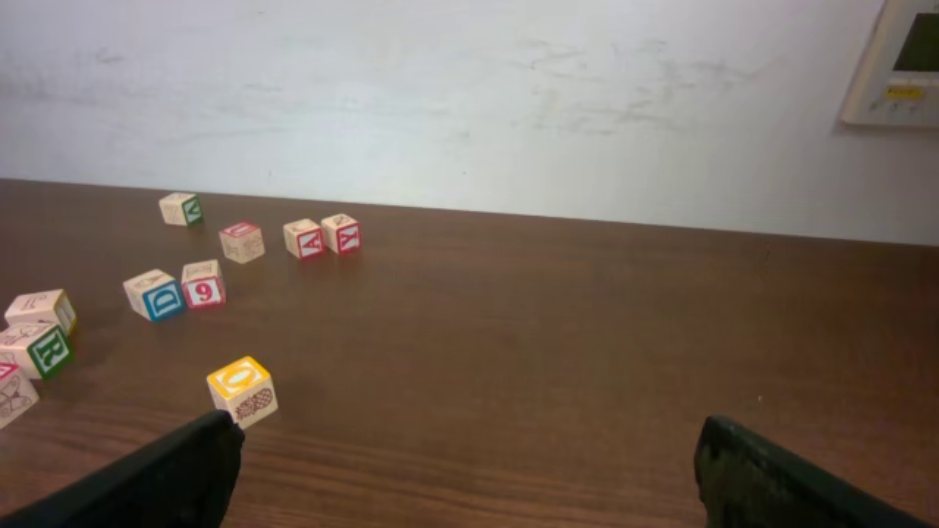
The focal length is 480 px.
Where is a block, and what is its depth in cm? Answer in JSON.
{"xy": [239, 383], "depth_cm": 30.3}
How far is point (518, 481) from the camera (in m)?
0.280
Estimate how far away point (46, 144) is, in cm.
66.5
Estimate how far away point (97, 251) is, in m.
0.513
